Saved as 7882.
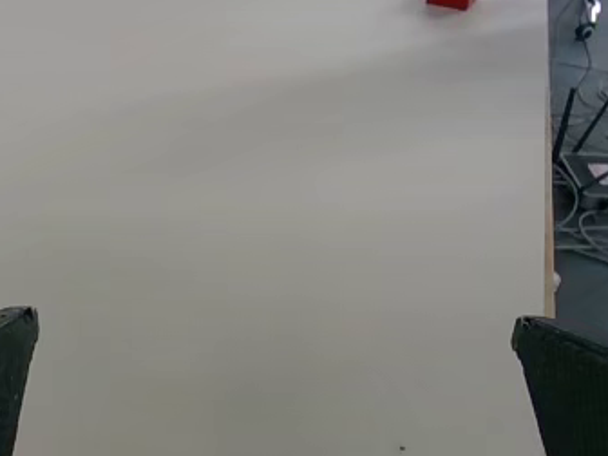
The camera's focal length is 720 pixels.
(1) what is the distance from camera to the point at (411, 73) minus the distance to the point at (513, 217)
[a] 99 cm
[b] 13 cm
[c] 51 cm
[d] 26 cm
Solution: [b]
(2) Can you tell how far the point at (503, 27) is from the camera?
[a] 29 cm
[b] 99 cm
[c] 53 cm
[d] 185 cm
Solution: [c]
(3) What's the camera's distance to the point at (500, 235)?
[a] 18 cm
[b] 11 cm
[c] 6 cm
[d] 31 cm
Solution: [d]
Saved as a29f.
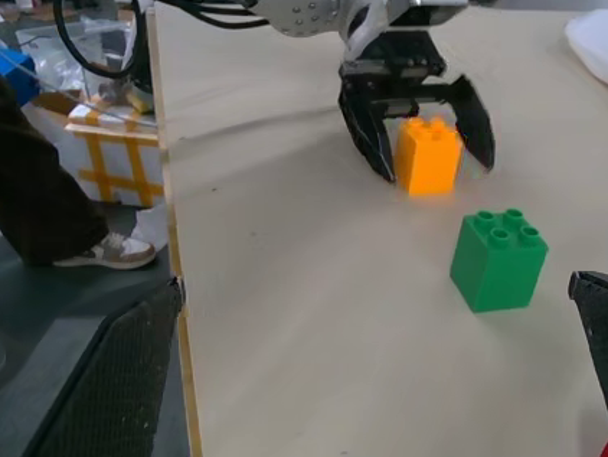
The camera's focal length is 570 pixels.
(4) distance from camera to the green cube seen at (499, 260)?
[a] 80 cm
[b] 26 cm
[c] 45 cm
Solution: [b]
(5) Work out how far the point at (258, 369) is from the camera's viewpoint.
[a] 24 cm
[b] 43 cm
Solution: [a]
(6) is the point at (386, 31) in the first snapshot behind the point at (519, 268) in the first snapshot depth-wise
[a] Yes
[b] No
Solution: [a]
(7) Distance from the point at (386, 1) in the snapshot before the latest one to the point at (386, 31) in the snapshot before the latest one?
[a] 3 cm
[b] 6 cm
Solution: [b]
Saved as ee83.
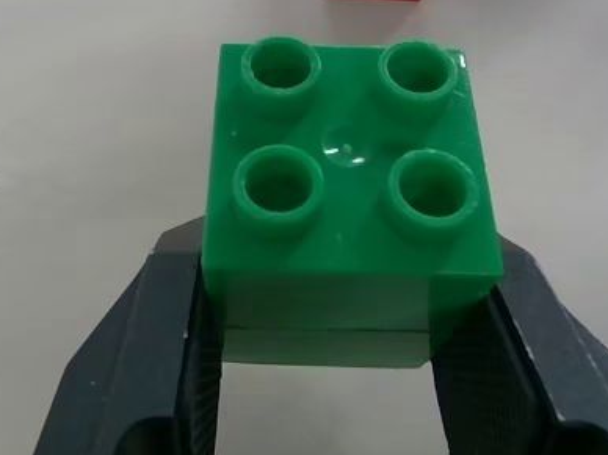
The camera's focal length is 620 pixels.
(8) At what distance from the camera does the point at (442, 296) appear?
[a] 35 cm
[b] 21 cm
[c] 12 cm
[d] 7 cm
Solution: [d]
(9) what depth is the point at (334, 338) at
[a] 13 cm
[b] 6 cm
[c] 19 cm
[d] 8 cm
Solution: [d]
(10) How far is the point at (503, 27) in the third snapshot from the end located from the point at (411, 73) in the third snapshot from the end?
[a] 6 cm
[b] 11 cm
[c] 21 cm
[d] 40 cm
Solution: [b]
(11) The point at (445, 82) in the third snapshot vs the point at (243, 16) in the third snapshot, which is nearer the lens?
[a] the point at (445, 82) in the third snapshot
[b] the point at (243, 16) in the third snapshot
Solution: [a]
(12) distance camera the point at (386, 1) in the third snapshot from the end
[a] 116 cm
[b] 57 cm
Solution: [b]
